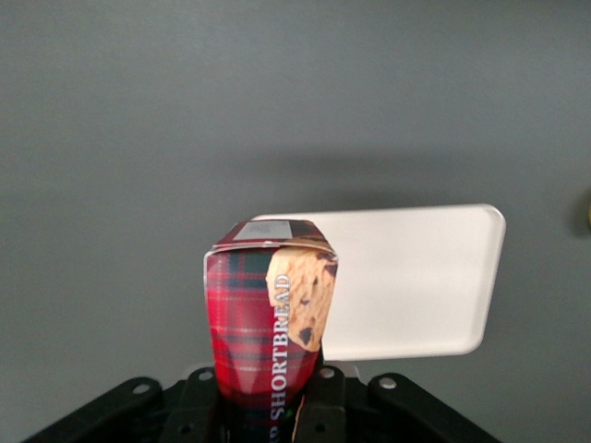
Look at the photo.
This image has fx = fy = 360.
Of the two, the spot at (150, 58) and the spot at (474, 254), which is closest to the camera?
the spot at (150, 58)
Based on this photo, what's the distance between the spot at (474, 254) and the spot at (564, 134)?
20 centimeters
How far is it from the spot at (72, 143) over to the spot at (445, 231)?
52 centimeters
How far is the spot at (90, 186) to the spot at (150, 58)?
19 centimeters
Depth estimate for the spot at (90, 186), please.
48 centimeters
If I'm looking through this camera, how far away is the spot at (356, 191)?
50 centimeters
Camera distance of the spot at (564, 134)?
47 centimeters
